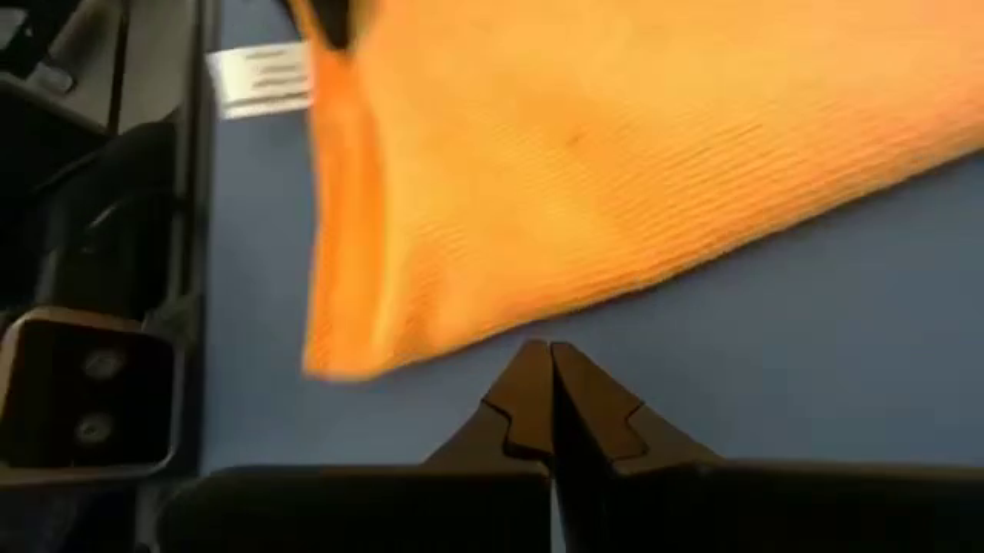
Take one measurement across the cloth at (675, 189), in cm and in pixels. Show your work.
True size: about 15.5 cm
Edges: (319, 189), (877, 189)
Size in pixels = 877 - 319 = 558 px
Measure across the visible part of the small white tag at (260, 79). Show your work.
True size: about 2.3 cm
Edges: (256, 47), (265, 114)
Size in pixels = sqrt((265 - 256)^2 + (114 - 47)^2) = 68 px
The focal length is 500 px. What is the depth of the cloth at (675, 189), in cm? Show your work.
Depth = focal length * true size / size in pixels = 500 * 15.5 / 558 = 13.9 cm
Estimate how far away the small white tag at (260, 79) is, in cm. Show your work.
Depth = focal length * true size / size in pixels = 500 * 2.3 / 68 = 16.9 cm
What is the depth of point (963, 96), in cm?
10.3
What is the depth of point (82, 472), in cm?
13.1
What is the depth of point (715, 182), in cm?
11.9
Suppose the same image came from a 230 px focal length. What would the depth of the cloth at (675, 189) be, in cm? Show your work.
Depth = focal length * true size / size in pixels = 230 * 15.5 / 558 = 6.4 cm
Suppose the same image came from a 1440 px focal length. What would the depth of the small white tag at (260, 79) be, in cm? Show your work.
Depth = focal length * true size / size in pixels = 1440 * 2.3 / 68 = 48.7 cm
